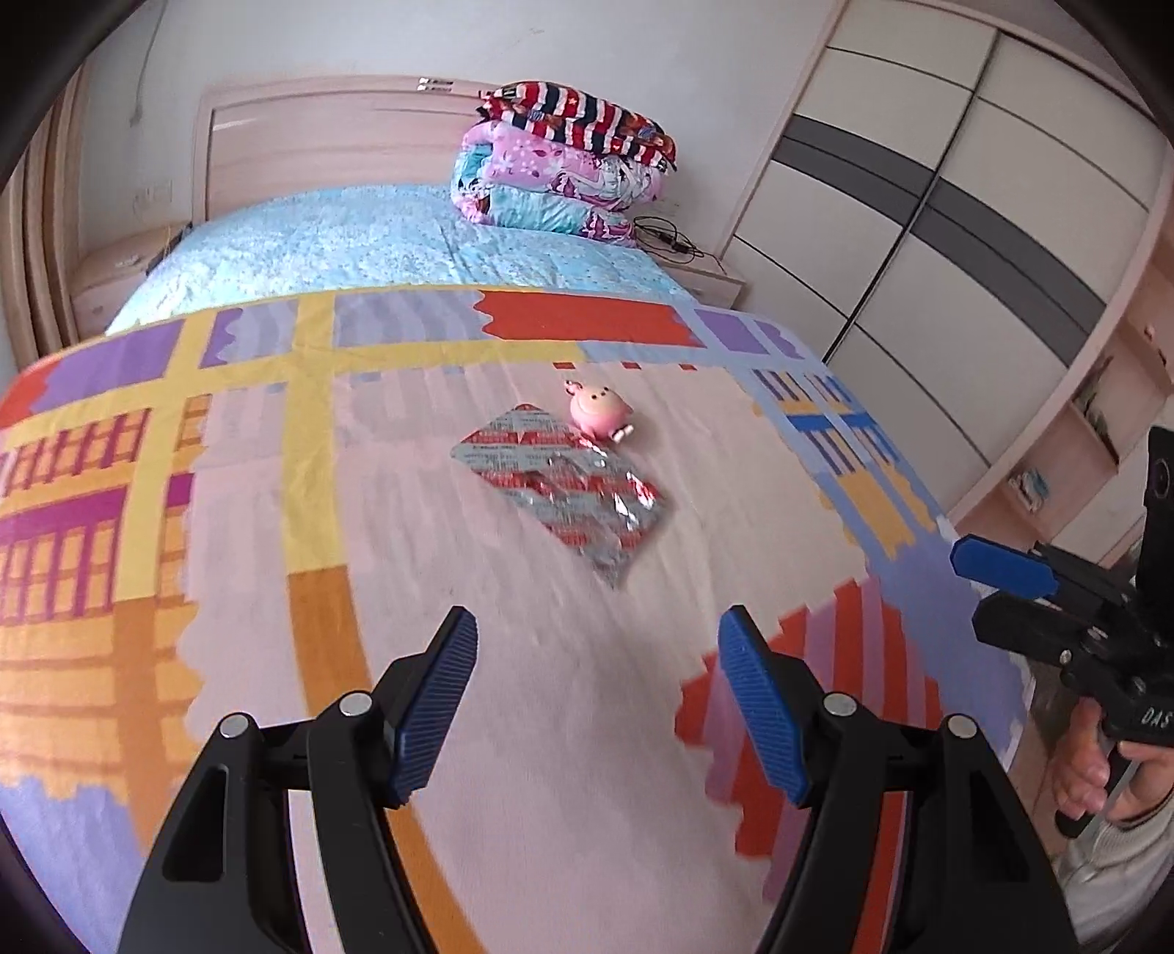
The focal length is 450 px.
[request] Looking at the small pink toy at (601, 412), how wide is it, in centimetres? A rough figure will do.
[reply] About 3cm across.
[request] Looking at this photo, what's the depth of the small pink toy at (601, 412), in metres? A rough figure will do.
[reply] Approximately 0.22m.
